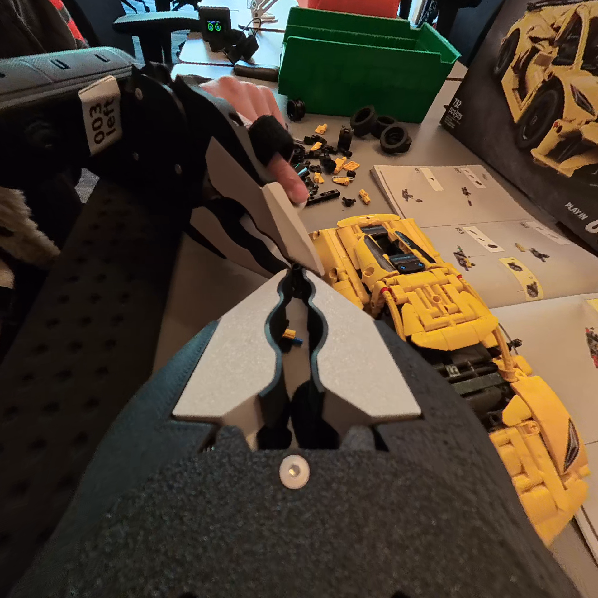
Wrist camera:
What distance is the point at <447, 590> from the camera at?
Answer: 37 mm
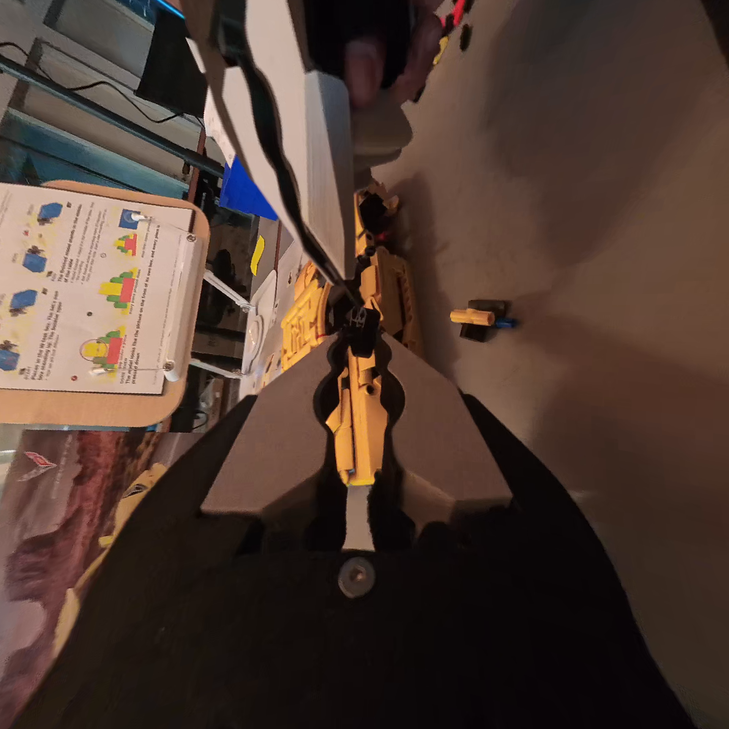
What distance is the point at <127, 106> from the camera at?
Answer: 3656 mm
